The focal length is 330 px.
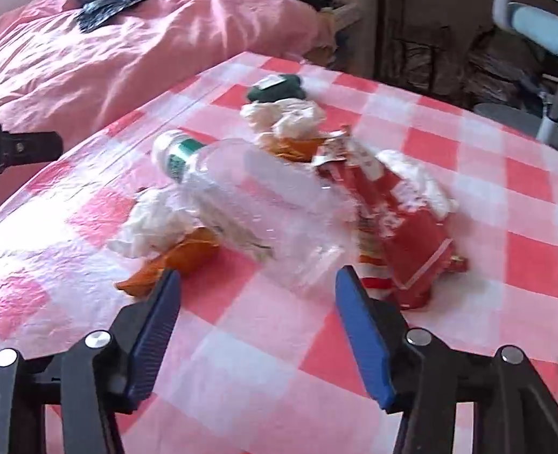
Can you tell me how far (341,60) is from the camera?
1.018m

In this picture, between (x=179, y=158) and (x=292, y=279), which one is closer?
(x=292, y=279)

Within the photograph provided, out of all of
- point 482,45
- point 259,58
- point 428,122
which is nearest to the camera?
point 428,122

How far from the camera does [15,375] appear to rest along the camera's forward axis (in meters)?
0.054

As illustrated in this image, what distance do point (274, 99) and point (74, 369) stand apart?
0.331m

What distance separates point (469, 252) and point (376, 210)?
0.089 m

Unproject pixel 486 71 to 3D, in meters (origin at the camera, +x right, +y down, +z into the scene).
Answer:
(0.844, -0.589, 1.028)

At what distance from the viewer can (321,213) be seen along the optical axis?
187mm

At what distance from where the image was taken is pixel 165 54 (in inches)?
16.02

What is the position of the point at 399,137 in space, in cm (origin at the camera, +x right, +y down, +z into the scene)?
(12.3, -8.7, 31.0)

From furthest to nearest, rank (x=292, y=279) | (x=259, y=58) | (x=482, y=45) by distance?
(x=482, y=45)
(x=259, y=58)
(x=292, y=279)

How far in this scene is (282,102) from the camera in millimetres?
301

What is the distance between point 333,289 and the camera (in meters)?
0.204

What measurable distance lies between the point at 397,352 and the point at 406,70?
138.7cm

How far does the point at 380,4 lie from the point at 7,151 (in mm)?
1289

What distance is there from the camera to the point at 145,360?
7.6 cm

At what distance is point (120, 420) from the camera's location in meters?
0.144

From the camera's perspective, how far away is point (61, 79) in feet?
1.106

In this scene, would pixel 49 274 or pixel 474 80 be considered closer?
pixel 49 274

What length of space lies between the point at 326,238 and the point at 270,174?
54 mm

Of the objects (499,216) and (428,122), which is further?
(428,122)

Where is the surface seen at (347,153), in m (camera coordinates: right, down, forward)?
(0.044, -0.046, 0.204)

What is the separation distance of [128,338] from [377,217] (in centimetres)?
15.6
